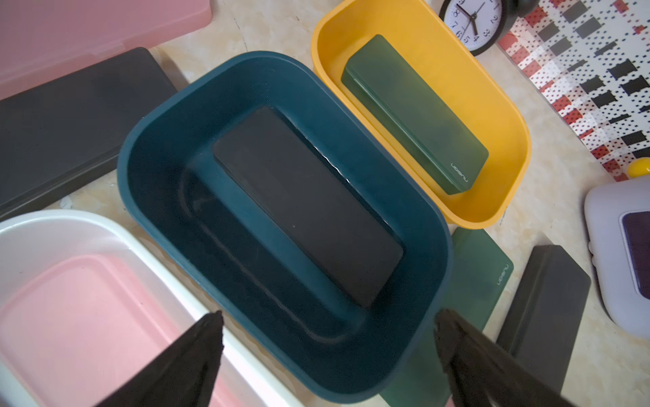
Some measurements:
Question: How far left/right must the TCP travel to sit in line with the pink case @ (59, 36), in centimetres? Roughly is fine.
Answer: It's 24 centimetres left.

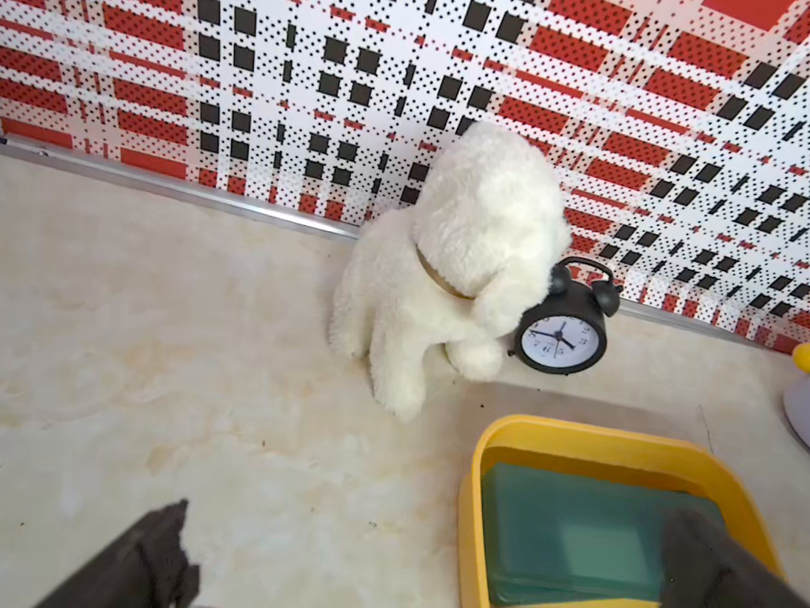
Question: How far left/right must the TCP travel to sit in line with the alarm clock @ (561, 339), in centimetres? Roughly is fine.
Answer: It's 14 centimetres right.

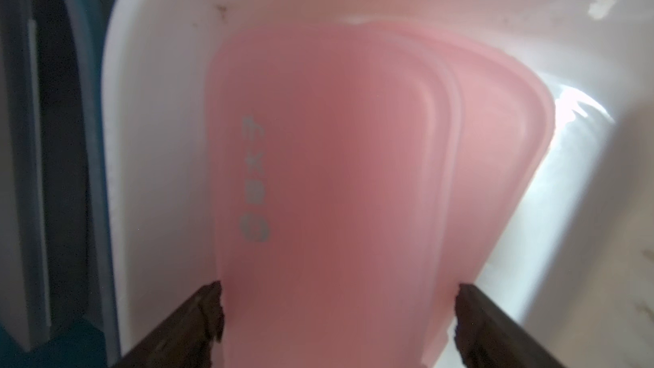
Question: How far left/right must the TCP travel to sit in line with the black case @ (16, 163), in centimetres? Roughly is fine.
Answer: It's 13 centimetres left.

